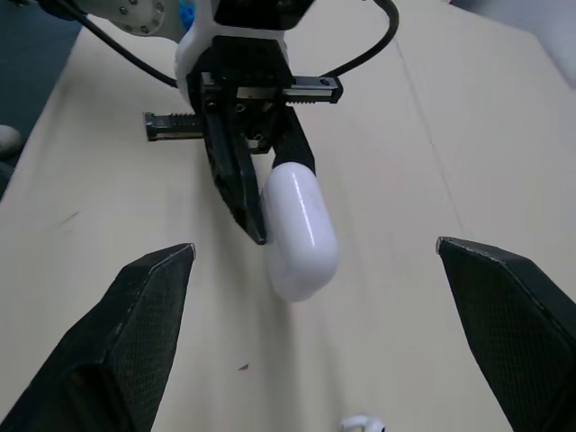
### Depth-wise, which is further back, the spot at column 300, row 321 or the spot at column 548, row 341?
spot at column 300, row 321

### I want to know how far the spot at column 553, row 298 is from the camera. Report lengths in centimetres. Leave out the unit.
6.4

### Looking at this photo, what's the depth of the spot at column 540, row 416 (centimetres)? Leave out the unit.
6.3

